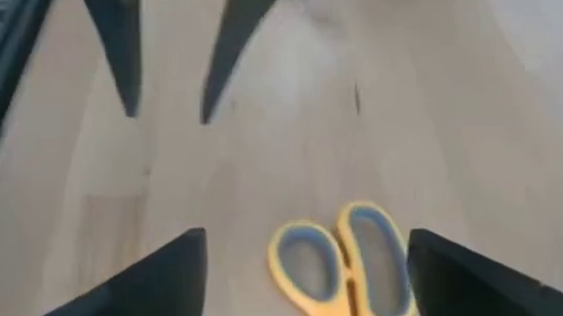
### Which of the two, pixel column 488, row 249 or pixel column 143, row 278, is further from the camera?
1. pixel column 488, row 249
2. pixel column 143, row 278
1

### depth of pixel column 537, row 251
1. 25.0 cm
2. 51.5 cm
1

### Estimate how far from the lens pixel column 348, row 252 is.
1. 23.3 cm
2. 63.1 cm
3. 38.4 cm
1

